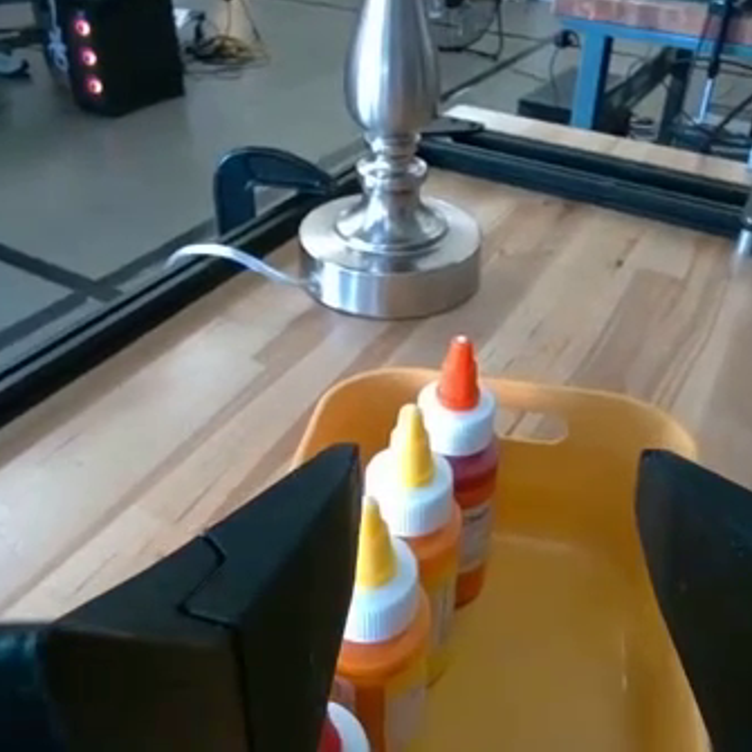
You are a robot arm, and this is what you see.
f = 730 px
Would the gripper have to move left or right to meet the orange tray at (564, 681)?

right

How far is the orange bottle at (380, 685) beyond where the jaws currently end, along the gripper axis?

~6 cm

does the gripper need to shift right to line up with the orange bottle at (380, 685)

no

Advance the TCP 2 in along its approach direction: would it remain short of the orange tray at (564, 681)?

yes

